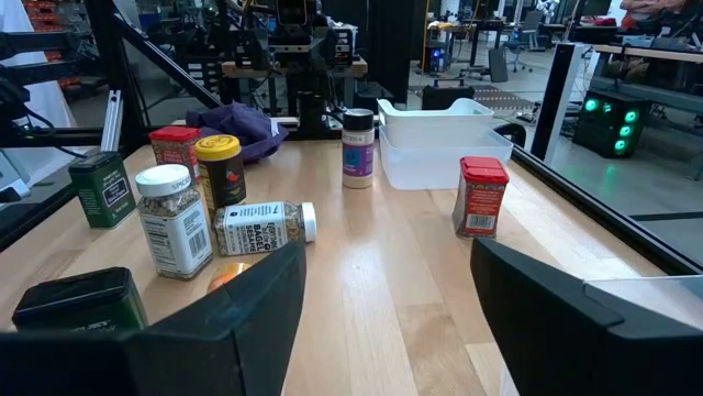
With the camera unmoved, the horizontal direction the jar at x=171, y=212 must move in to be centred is right.
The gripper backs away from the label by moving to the right.
